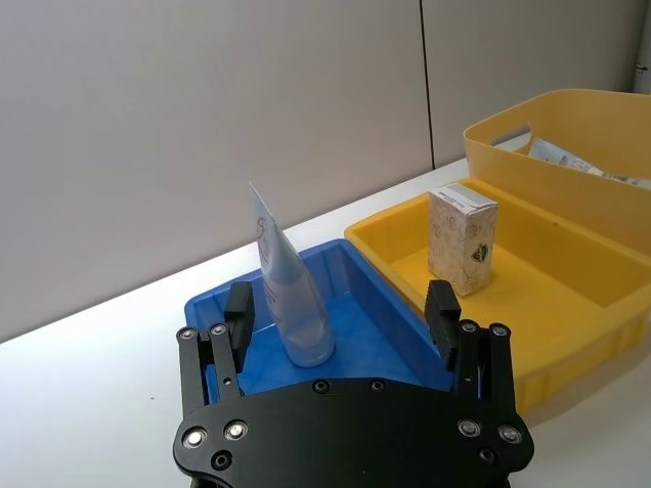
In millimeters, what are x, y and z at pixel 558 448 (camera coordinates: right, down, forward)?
(164, 144, 280)

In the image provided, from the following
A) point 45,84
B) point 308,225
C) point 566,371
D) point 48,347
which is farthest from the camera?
point 308,225

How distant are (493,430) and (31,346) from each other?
1.761 feet

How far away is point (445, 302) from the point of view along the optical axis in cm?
16.6

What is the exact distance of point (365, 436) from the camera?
0.356ft

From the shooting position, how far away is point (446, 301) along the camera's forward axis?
16.6cm

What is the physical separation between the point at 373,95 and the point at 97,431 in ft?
1.653

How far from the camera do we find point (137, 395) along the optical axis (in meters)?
0.389

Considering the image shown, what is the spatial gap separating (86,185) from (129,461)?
0.294 meters

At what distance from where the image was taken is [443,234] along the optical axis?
0.405m

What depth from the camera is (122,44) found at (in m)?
0.402

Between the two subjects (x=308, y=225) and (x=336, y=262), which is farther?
(x=308, y=225)

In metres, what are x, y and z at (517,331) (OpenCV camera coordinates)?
(0.174, 0.080, 0.364)

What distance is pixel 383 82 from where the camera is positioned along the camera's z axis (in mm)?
555

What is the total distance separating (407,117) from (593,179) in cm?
31.7

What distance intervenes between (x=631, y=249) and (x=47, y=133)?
0.555 meters

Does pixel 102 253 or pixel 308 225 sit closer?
pixel 102 253

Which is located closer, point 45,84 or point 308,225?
point 45,84

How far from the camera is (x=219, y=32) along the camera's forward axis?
0.436m

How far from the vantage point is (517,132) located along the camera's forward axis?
699 millimetres

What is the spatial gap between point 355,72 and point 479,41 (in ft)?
0.689

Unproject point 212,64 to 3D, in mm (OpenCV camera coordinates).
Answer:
(-126, -200, 448)

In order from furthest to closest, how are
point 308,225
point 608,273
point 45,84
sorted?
point 308,225 > point 45,84 > point 608,273
